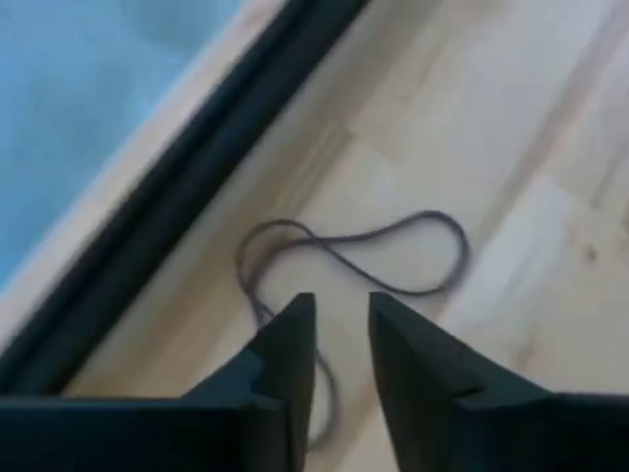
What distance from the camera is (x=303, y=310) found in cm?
9.1

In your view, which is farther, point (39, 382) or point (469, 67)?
point (469, 67)

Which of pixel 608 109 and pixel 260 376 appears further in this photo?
pixel 608 109

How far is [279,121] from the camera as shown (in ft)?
0.561

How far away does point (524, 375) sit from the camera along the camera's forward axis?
0.498ft

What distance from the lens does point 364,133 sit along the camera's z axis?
0.557 feet

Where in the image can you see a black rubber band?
(361, 257)

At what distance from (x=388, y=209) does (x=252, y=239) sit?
53mm

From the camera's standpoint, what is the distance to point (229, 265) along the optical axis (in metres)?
0.161

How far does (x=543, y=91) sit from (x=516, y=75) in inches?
0.48

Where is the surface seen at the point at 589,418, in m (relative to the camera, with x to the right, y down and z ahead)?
(0.023, 0.015, 0.035)

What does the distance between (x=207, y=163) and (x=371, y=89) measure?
0.238 feet

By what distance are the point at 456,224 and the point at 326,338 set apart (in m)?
0.065

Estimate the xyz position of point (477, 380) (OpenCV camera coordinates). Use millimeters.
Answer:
(24, 21, 62)

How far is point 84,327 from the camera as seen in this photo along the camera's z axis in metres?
0.144

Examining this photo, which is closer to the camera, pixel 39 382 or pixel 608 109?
pixel 39 382

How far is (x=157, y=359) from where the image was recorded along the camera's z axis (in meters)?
0.155

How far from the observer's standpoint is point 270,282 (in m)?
0.159
